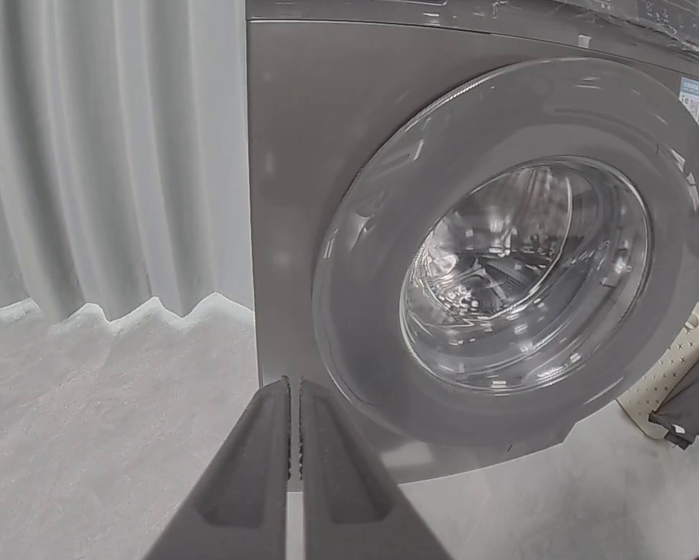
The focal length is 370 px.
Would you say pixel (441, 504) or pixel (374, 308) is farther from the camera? pixel (441, 504)
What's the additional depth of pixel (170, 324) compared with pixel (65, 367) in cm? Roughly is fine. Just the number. 20
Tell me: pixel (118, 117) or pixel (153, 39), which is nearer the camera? pixel (153, 39)
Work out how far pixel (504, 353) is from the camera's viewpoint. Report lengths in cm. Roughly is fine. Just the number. 53
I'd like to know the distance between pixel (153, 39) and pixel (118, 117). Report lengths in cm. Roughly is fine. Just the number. 22
